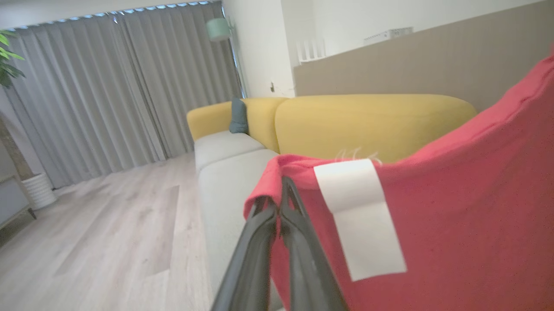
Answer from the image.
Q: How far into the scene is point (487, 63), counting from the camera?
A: 59.4 cm.
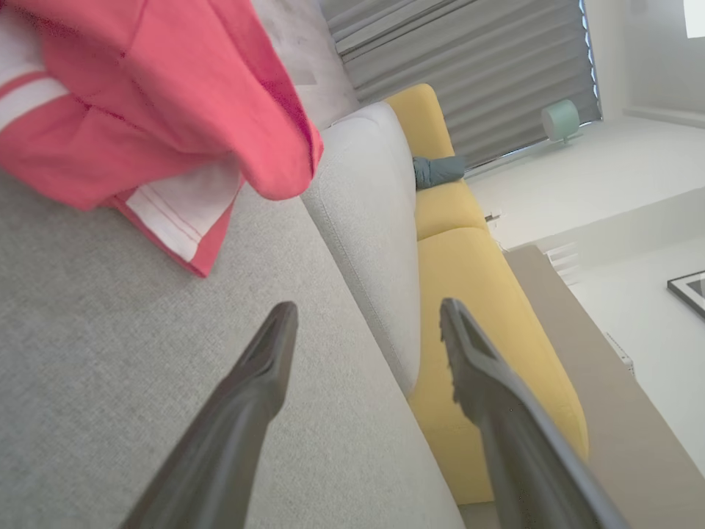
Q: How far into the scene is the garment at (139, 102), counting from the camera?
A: 14.2 cm.
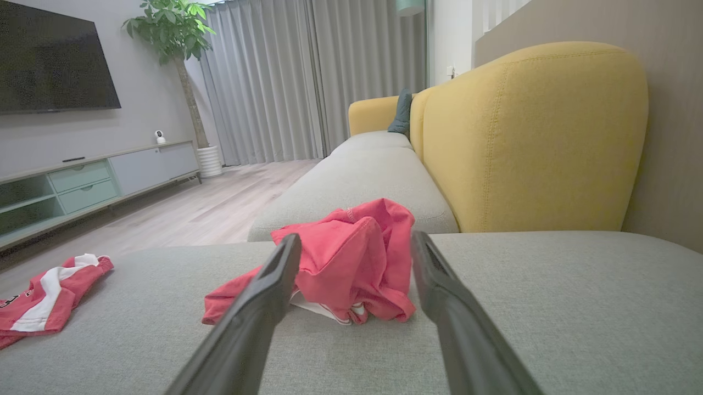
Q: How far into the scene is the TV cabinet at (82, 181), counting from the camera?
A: 183.5 cm.
